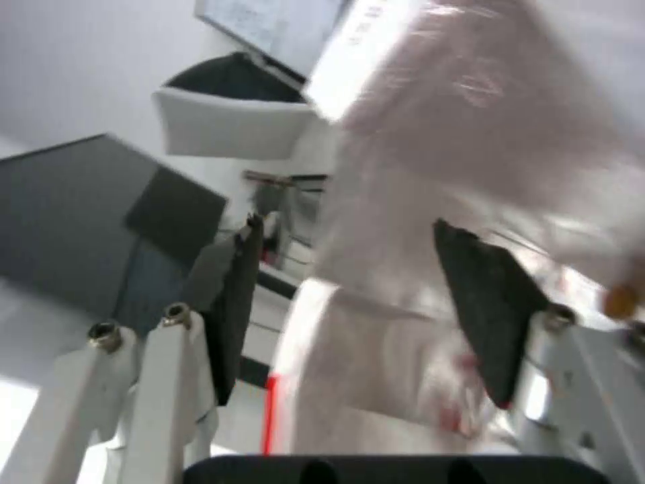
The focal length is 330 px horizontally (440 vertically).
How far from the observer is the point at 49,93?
2391 mm

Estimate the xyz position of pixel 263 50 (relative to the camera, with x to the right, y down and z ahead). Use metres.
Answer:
(-0.446, -1.051, 2.381)

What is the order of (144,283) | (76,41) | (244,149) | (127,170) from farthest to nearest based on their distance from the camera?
(76,41)
(244,149)
(127,170)
(144,283)

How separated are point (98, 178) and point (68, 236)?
0.333m

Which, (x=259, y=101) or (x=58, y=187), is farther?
(x=259, y=101)

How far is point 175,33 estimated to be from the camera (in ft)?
7.782

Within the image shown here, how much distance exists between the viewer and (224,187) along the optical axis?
274.9 centimetres

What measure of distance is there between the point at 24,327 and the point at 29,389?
14.3cm

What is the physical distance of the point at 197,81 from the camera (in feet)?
4.789

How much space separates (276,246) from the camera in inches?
80.96

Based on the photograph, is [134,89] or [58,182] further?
[134,89]

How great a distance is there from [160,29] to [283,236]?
148.6cm

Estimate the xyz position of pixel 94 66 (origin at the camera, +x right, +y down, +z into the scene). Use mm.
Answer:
(-1681, -967, 2375)

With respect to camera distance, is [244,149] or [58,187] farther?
[244,149]

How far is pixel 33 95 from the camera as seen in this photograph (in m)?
2.379

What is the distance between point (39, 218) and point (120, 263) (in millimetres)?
202

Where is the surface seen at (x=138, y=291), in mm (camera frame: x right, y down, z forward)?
(-463, 91, 811)

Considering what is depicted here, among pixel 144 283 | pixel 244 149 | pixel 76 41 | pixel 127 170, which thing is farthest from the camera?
pixel 76 41

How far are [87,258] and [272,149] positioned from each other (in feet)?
3.660

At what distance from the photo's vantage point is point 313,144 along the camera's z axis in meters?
2.818

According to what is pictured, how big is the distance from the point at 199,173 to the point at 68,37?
1100 millimetres

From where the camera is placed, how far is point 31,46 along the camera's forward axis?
7.517 feet

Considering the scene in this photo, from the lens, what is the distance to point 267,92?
5.266ft
